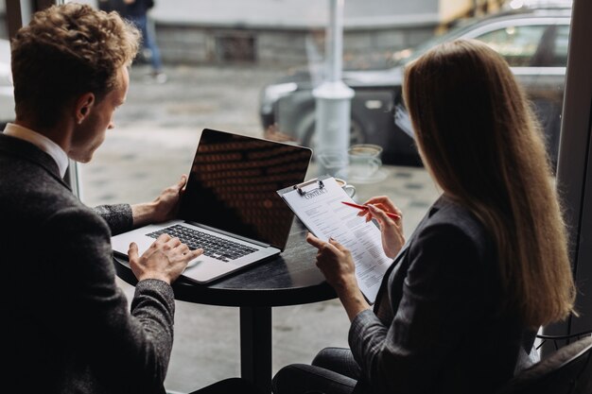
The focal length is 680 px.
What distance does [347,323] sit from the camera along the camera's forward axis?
3.15 metres

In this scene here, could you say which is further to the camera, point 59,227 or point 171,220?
point 171,220

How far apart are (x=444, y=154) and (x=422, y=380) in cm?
39

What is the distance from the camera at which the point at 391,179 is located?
15.4 ft

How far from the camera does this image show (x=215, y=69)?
35.7 feet

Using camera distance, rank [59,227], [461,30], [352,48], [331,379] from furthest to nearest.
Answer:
[352,48], [461,30], [331,379], [59,227]

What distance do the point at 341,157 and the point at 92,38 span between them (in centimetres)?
262

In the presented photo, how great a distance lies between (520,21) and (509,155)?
2381 millimetres

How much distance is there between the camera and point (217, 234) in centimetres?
176

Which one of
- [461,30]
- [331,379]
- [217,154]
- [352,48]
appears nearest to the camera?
[331,379]

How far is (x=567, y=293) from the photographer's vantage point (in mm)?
1289

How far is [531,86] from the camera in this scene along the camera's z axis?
2408 millimetres

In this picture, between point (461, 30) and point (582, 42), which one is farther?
point (461, 30)

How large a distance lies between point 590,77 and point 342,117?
313 centimetres

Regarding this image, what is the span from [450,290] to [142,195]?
420cm

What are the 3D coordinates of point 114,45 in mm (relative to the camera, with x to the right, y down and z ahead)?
(-337, -282, 1273)

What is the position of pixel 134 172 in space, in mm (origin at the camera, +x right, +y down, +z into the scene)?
(-1337, -204, 5668)

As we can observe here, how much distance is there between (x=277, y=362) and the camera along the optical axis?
2842 millimetres

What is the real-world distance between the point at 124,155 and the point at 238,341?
3.66m

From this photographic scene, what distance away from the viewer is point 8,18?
2283 mm

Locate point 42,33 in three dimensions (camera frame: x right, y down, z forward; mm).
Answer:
(-447, -288, 1204)

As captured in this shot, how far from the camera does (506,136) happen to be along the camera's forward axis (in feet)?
3.86

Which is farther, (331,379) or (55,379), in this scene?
(331,379)
